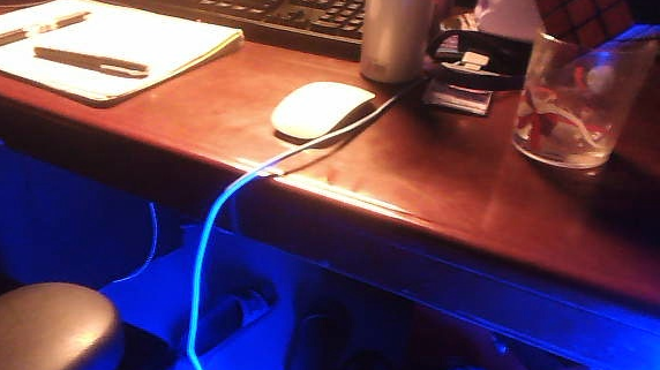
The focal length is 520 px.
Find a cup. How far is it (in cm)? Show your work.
Position in the image: (582, 90)
Opposite edges: (564, 166), (594, 49)
Span in pixels = √((594 - 564)² + (166 - 49)²) = 121 px
Physical span ≈ 8.6 cm
Distance = focal length · physical span / span in pixels = 520 · 8.6 / 121 = 37.0 cm
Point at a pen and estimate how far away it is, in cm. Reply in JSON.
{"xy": [114, 67], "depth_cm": 53.3}
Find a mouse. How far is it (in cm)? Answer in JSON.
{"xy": [317, 107], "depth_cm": 45.3}
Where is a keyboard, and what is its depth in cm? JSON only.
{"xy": [284, 9], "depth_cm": 64.9}
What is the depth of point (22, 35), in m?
0.60
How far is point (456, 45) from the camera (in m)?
0.61
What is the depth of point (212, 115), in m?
0.47
